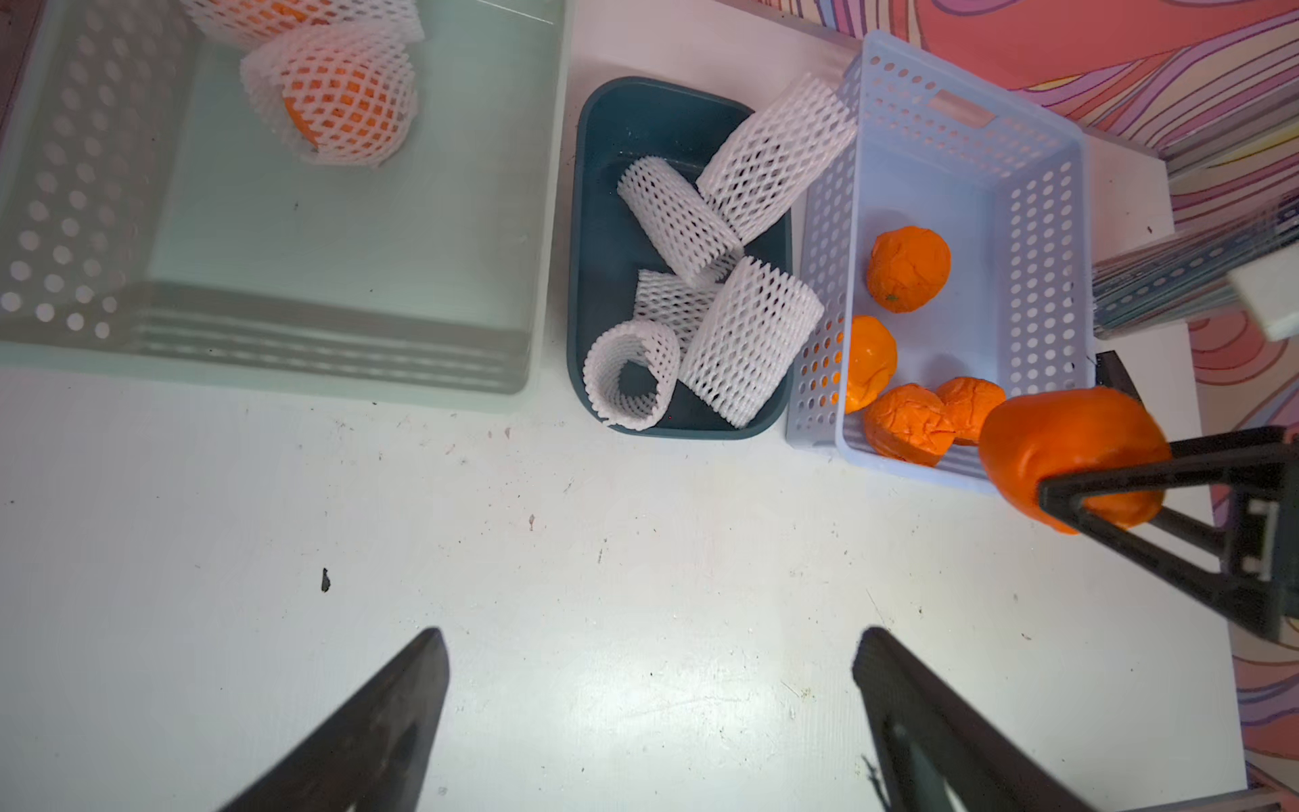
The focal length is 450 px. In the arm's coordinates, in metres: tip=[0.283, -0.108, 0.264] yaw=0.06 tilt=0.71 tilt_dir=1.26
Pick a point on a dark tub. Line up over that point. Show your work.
Dark tub: at (620, 119)
Going straight down, the gripper lands at: (550, 538)
Gap right in the picture ≈ 0.039 m
Gap up in the picture ≈ 0.293 m
Picture right, in the arm's axes = (cos(yaw), sin(yaw)) = (cos(0.06), sin(0.06)) = (0.998, 0.060)
Picture up, in the arm's axes = (-sin(yaw), cos(yaw)) = (-0.060, 0.998)
Move = gap right · picture right + gap up · picture up = 0.039 · (0.998, 0.060) + 0.293 · (-0.060, 0.998) = (0.021, 0.295) m
Goal = tip + move = (0.283, -0.108) + (0.021, 0.295) = (0.304, 0.187) m
Distance to move = √(0.021² + 0.295²) = 0.296 m
Lined up before moving (within 0.02 m)? 0.296 ≥ 0.02, so no
